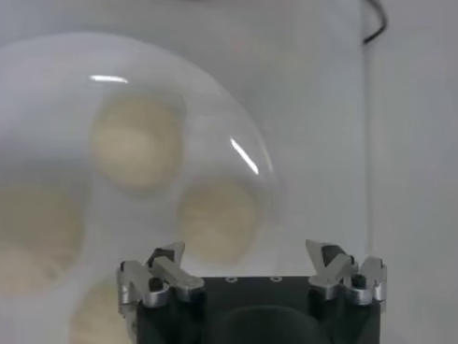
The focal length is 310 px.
Q1. Not the length, the width: how wide is the bun located at <215, 219>?
A1. ~8.4 centimetres

Q2. Could you estimate how far the bun located at <215, 219> is from the camera?
A2. ~30.9 centimetres

